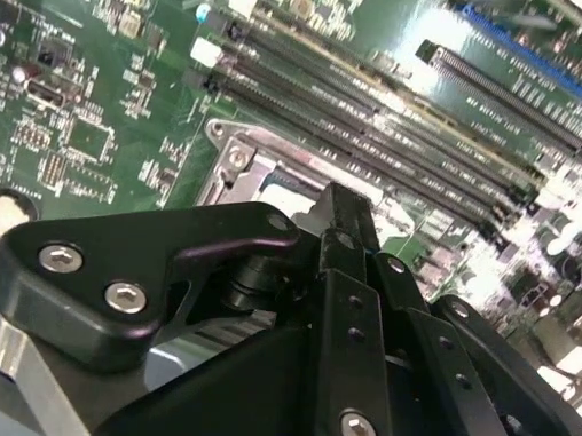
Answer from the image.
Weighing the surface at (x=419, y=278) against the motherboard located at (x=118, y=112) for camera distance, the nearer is the motherboard located at (x=118, y=112).
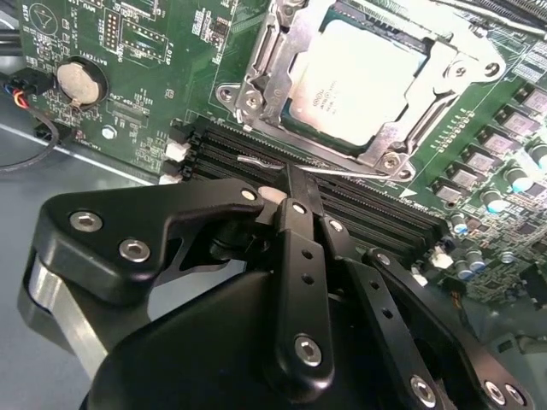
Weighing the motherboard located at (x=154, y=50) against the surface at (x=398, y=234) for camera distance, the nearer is the motherboard located at (x=154, y=50).
